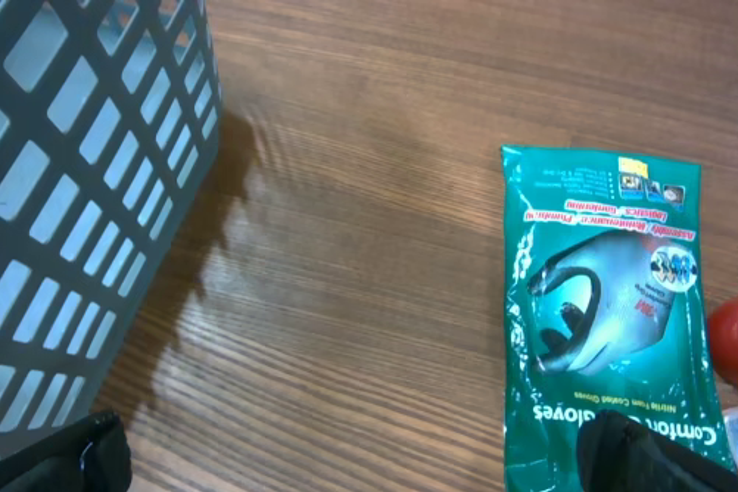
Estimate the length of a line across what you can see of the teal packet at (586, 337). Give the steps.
Physical span: about 12.4 cm
Edges: (507, 338), (704, 336)
Apparent span = sqrt((704 - 507)^2 + (338 - 336)^2) = 197 px
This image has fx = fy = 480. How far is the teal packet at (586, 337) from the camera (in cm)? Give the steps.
Distance from the camera = focal length * physical span / apparent span = 480 * 12.4 / 197 = 30.2 cm
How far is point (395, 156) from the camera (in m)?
0.353
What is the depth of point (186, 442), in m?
0.287
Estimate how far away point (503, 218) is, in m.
0.336
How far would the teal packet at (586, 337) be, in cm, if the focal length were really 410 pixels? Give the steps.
Distance from the camera = focal length * physical span / apparent span = 410 * 12.4 / 197 = 25.8 cm
